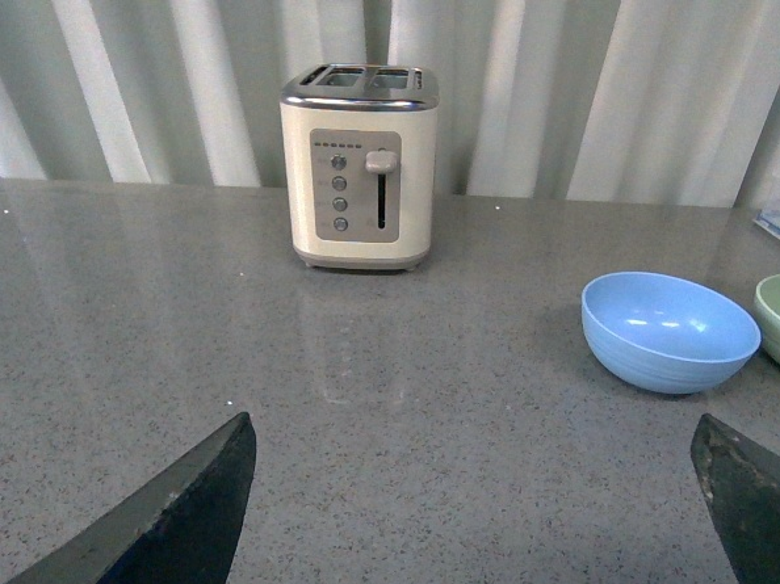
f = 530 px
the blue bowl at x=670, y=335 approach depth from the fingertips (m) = 0.31
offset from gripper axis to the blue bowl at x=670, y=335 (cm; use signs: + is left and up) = (-21, -17)
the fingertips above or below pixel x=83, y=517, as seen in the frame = above
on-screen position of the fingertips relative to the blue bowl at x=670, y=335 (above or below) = below
